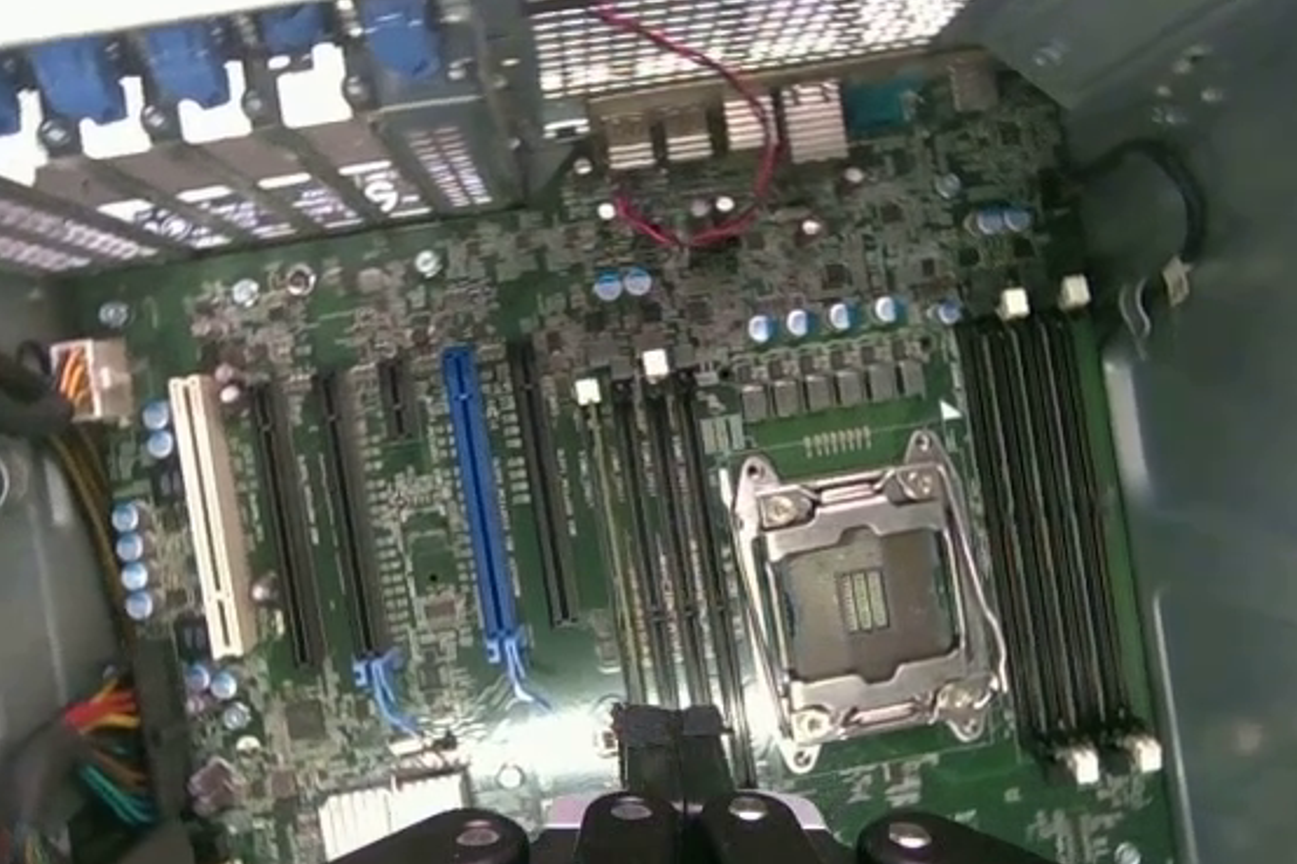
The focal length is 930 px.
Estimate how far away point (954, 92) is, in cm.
28.5
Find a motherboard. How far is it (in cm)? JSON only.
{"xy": [474, 483], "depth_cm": 29.0}
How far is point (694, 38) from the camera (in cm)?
23.4
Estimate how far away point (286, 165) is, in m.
0.216
